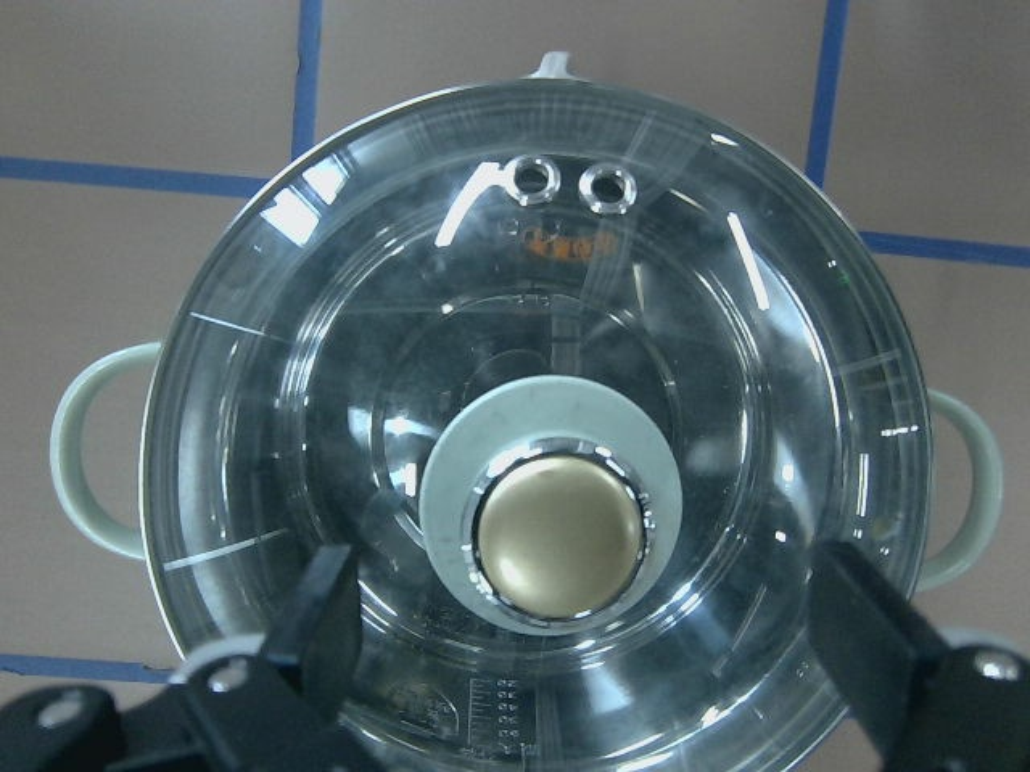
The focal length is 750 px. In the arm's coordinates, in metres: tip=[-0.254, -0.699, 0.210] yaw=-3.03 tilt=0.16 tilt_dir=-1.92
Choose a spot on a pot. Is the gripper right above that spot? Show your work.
Pot: at (538, 414)
Spot straight below the gripper: (576, 551)
Error right in the image ≈ -0.008 m
Error up in the image ≈ 0.030 m
Image right, in the arm's axes = (cos(yaw), sin(yaw)) = (cos(-3.03), sin(-3.03)) = (-0.994, -0.111)
Image up, in the arm's axes = (-sin(yaw), cos(yaw)) = (0.111, -0.994)
Move = error right * image right + error up * image up = -0.008 * (-0.994, -0.111) + 0.030 * (0.111, -0.994) = (0.011, -0.029) m
New position = tip + move = (-0.254, -0.699) + (0.011, -0.029) = (-0.243, -0.728) m
Length of the move = sqrt(0.011^2 + (-0.029)^2) = 0.031 m
Lined up (within 0.02 m)? 0.031 >= 0.02, so no
